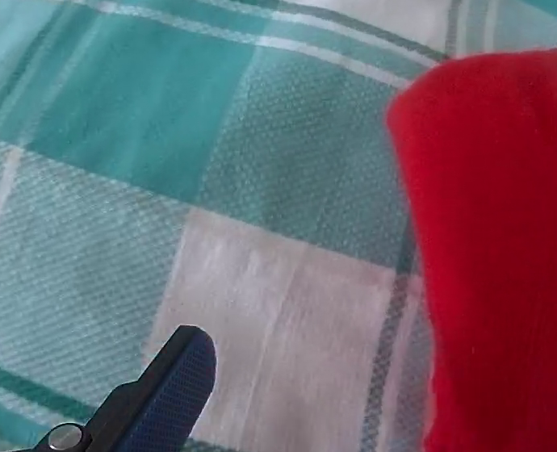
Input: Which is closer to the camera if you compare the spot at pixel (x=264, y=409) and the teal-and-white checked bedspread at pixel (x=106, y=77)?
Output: spot at pixel (x=264, y=409)
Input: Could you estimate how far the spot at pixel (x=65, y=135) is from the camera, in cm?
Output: 17.4
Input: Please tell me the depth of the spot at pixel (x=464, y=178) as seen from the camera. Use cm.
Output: 15.3
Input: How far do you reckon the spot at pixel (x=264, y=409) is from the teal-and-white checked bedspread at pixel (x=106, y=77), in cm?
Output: 13.4
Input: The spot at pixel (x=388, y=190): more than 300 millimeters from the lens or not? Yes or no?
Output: no
